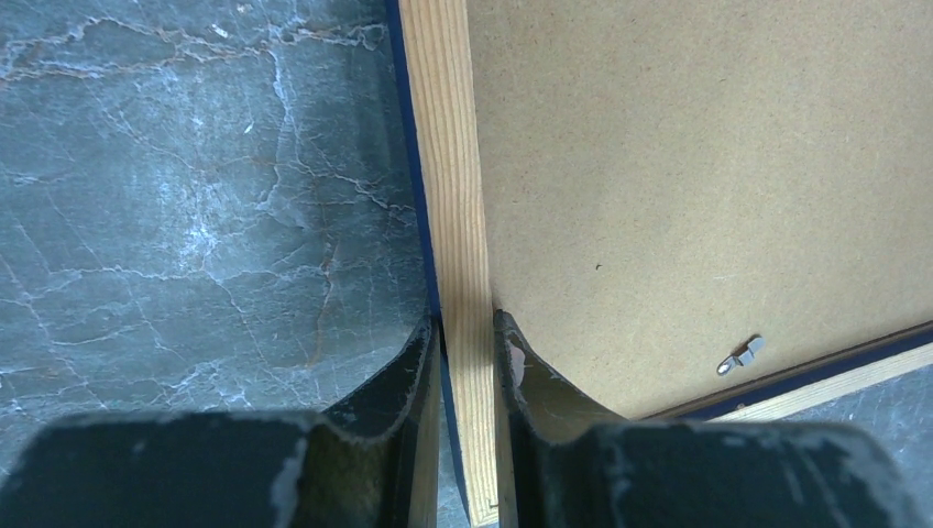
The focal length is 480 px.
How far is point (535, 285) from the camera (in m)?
0.155
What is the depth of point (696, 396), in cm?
20.1
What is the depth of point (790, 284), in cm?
18.9
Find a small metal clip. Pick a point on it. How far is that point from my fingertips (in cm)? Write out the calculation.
Where the fingertips would meet: pixel (468, 325), depth: about 14.9 cm
Small metal clip: pixel (743, 356), depth: about 19.7 cm
Ahead = object depth - fingertip depth = 19.7 - 14.9 = 4.8 cm
Right of the fingertips: about 11.4 cm
Down from the fingertips: about 2.0 cm
Straight-line distance = sqrt(ahead^2 + right^2 + down^2) = sqrt(4.8^2 + 11.4^2 + 2.0^2) = 12.5 cm
